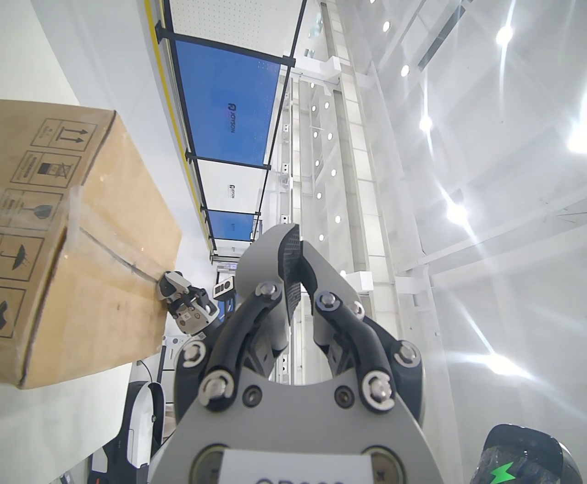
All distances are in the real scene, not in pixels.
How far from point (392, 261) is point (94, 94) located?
9.09 metres

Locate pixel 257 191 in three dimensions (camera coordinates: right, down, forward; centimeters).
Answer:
(-73.2, -87.5, 377.6)

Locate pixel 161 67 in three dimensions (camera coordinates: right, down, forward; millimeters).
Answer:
(-1240, -1553, 1835)

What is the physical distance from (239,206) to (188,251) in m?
1.24

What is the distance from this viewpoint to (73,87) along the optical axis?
0.94m

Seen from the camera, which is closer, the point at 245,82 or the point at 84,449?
the point at 84,449

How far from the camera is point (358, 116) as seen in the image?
32.107ft

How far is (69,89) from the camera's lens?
31.1 cm

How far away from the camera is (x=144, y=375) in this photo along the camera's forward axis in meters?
1.84

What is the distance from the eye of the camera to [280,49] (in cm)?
187.7

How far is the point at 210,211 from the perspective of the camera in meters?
4.33

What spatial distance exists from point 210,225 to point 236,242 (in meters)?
1.10

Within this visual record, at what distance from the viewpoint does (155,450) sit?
1.47 metres

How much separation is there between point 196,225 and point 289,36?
320.9cm

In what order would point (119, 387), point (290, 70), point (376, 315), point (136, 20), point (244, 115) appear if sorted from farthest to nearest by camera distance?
point (376, 315)
point (244, 115)
point (290, 70)
point (136, 20)
point (119, 387)

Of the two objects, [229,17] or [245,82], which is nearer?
[229,17]

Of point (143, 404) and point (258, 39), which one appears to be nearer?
point (143, 404)

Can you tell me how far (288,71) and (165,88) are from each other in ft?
3.89

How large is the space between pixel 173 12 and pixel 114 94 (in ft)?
3.14

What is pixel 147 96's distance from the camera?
170.2 centimetres

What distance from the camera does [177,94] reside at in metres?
2.26

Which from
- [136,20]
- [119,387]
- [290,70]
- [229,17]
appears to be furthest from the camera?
[290,70]

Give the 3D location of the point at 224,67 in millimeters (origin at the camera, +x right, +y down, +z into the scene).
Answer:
(-724, -1649, 1994)
